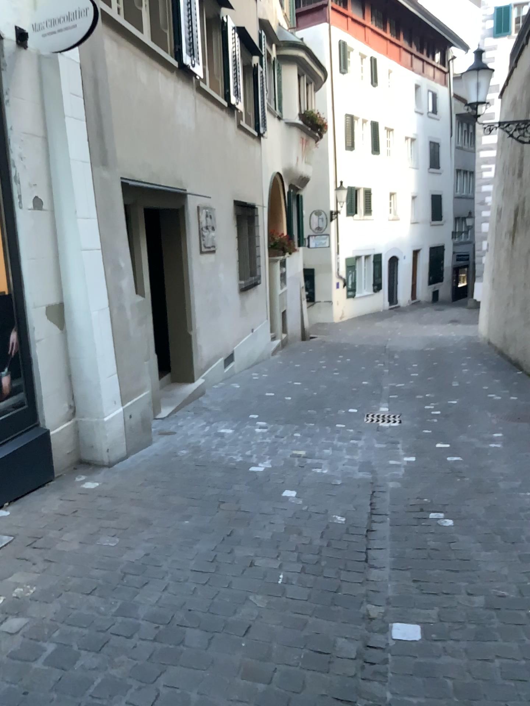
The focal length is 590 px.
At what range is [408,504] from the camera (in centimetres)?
347

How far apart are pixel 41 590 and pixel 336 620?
1183 millimetres

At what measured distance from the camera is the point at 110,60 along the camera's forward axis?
4.86 meters

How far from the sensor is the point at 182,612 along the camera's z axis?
228 cm

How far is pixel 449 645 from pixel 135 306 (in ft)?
11.7

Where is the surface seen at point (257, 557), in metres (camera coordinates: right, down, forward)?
(-0.03, 0.98, 2.76)

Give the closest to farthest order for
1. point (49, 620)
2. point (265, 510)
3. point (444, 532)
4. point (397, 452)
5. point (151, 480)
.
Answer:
1. point (49, 620)
2. point (444, 532)
3. point (265, 510)
4. point (151, 480)
5. point (397, 452)

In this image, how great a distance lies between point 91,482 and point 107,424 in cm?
47

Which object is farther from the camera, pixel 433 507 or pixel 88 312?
pixel 88 312

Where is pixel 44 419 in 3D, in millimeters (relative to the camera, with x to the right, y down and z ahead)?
(-1384, 466, 3744)

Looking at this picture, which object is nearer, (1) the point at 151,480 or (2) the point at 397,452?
(1) the point at 151,480

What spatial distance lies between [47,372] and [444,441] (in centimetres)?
311

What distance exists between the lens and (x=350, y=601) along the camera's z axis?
2.40 metres

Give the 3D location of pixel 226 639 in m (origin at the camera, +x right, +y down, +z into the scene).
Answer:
(-0.13, 1.05, 2.11)

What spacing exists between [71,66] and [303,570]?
3.31 m

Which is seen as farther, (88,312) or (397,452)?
(397,452)

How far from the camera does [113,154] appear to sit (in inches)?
176

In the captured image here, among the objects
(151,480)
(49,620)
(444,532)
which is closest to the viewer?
(49,620)

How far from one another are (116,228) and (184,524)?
222 cm

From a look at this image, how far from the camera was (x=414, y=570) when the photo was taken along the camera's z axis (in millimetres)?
2656

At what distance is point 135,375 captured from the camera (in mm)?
4750

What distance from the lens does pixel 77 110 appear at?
150 inches

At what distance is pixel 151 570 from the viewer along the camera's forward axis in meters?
2.58
